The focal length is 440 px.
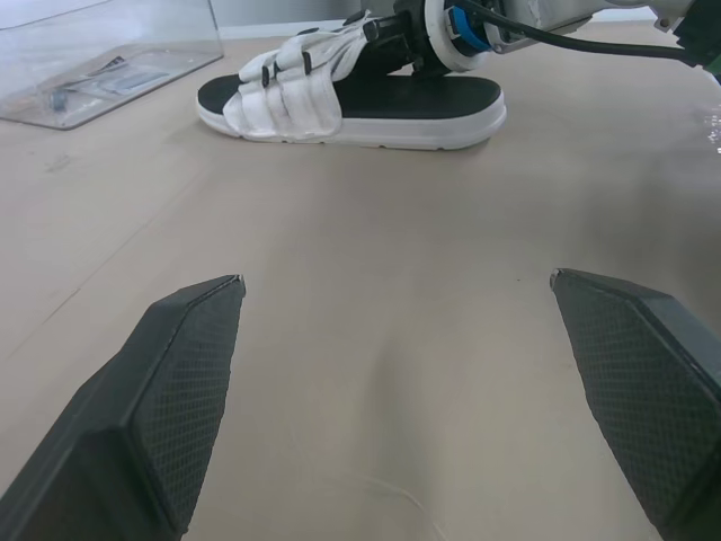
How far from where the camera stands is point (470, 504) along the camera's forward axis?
0.140 m

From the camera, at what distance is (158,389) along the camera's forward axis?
0.061 m

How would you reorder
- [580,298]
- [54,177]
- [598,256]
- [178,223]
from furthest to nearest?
1. [54,177]
2. [178,223]
3. [598,256]
4. [580,298]

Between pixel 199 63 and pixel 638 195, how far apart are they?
555mm

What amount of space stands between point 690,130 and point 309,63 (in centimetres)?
28.2

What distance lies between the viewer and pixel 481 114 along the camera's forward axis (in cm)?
31.0

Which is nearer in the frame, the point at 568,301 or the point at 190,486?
the point at 190,486

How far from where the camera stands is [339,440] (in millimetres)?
162

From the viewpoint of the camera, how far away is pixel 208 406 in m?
0.079

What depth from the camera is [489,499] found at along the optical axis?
0.140 metres

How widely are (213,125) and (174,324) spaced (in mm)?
349

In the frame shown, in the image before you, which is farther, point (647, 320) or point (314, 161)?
point (314, 161)

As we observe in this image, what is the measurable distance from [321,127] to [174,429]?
303mm

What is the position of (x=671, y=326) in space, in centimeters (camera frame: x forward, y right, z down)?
(6.6, 4.6, 0.9)

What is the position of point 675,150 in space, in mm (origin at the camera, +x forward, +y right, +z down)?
(304, 214, -80)

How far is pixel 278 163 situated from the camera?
0.365m

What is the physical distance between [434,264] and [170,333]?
0.600 feet

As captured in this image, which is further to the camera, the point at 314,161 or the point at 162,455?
the point at 314,161

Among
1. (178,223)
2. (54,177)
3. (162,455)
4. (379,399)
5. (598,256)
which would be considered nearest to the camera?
(162,455)

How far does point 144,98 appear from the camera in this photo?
0.556m

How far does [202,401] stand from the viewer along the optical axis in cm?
7.5

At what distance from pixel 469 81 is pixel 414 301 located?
0.222m

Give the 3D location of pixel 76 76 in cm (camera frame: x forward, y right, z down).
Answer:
(47.6, -31.0, -20.5)
